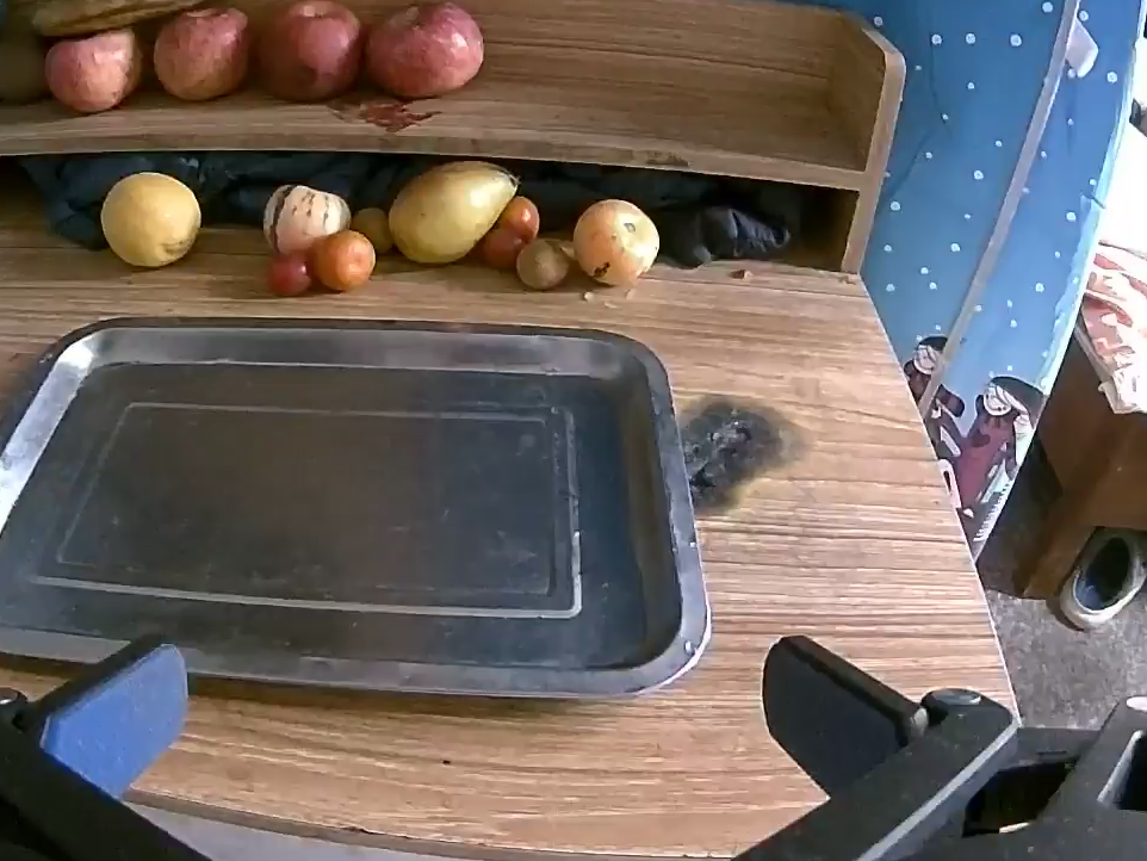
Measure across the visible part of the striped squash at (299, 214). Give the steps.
Real size ~ 4.3 cm
Endpoints: (265, 233), (337, 195)
Size in the image = sqrt((337 - 265)**2 + (233 - 195)**2) = 81 px
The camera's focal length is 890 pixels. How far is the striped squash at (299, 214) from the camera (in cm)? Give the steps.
Distance from the camera = focal length * real size / size in the image = 890 * 4.3 / 81 = 47.2 cm
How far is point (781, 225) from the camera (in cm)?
46.3
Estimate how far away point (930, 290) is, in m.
0.550
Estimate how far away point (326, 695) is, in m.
0.263
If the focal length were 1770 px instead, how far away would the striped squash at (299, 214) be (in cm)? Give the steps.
Distance from the camera = focal length * real size / size in the image = 1770 * 4.3 / 81 = 94.0 cm
